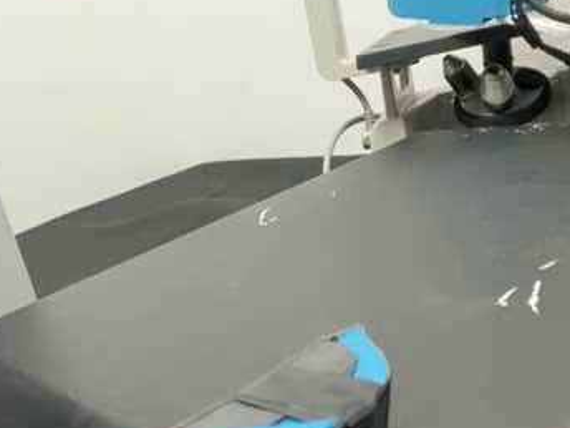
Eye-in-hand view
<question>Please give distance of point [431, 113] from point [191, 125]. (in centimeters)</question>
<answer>70 cm.</answer>
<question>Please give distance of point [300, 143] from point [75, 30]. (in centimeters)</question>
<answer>38 cm.</answer>
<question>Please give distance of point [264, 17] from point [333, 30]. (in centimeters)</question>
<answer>50 cm.</answer>
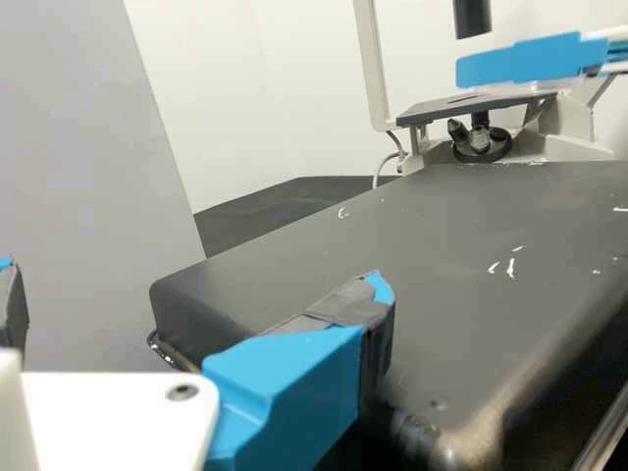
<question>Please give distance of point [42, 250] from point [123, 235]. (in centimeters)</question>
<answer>5 cm.</answer>
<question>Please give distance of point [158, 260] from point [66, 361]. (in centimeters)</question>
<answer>10 cm.</answer>
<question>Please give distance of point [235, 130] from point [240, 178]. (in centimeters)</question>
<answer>12 cm.</answer>
